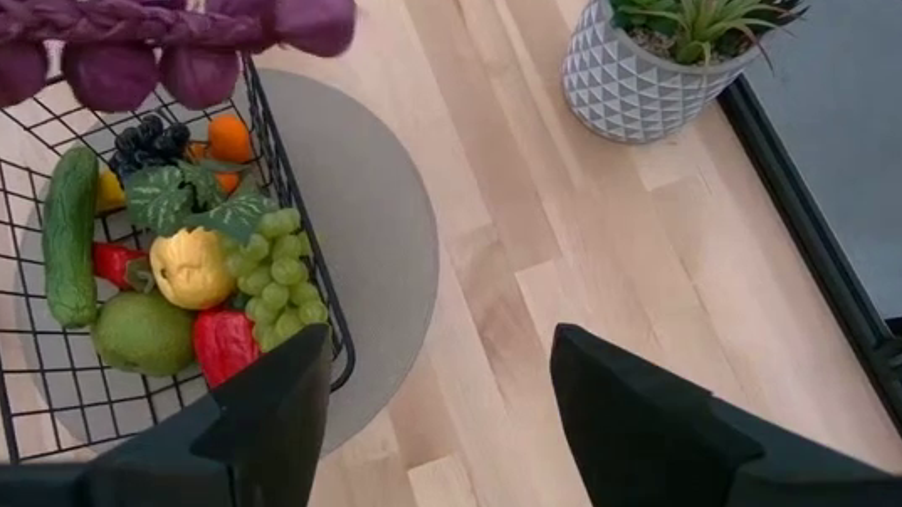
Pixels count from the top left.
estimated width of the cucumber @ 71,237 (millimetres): 35
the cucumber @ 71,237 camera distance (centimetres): 41
